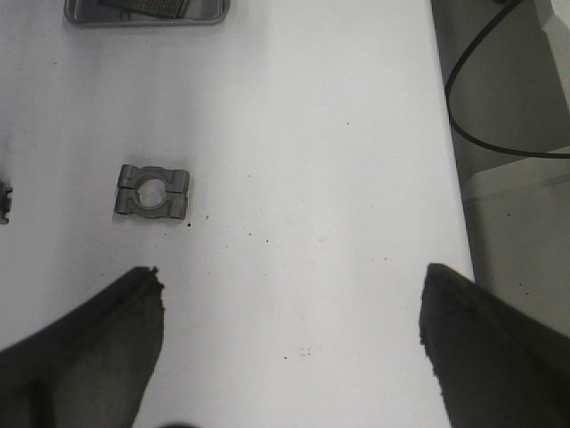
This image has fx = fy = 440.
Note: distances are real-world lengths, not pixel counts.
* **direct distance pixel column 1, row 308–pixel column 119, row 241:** 10 centimetres
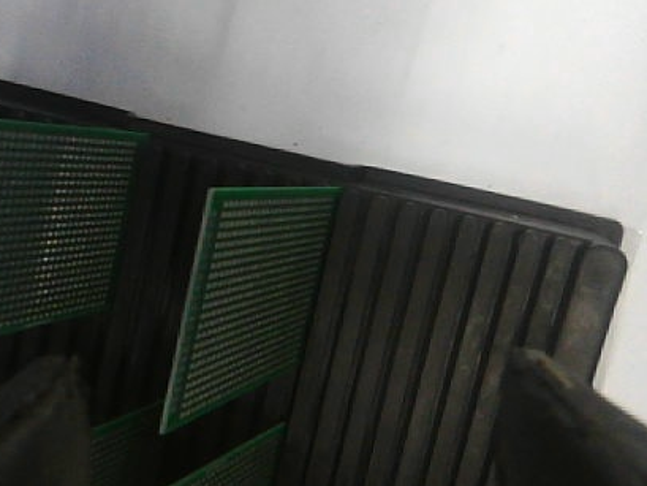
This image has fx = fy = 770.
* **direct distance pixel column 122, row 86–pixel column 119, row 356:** 10 centimetres
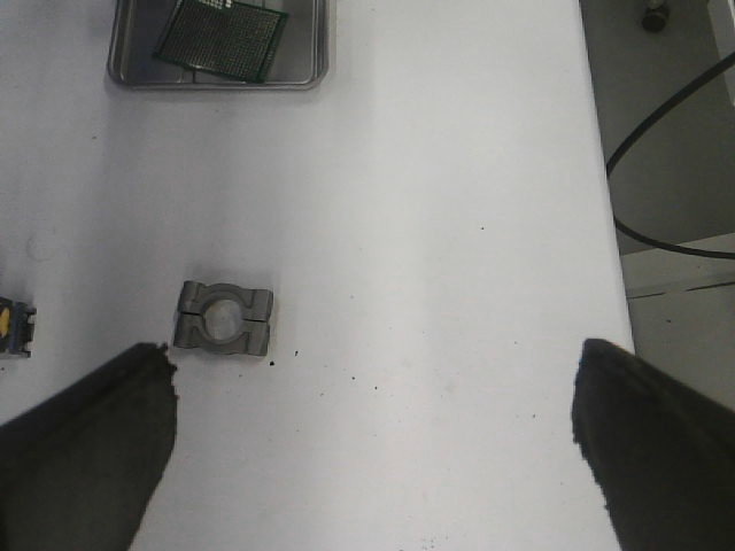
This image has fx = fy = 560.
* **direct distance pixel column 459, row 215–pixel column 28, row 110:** 29 centimetres
